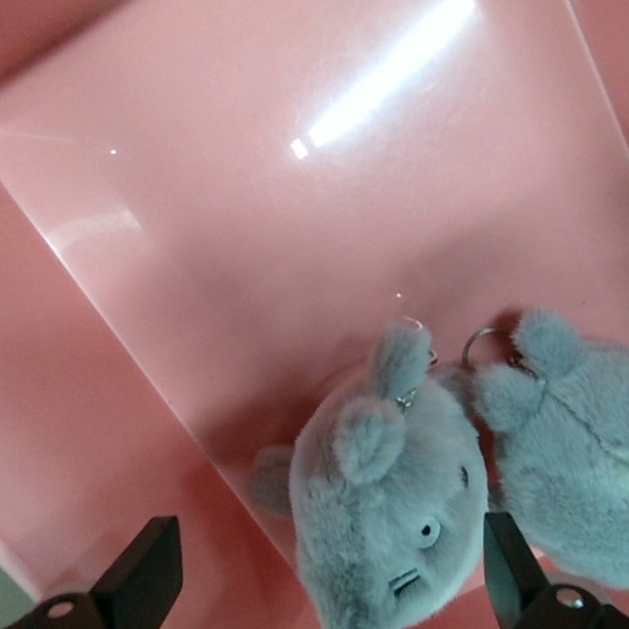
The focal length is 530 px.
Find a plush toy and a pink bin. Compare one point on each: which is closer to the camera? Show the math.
Plush toy: pixel (381, 481), depth ~ 15.6 cm
Pink bin: pixel (188, 198), depth ~ 20.8 cm
Comparison: 15.6 < 20.8
Closer to the camera: plush toy
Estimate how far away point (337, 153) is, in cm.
20.5
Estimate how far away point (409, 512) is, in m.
0.16
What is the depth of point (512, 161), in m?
0.21
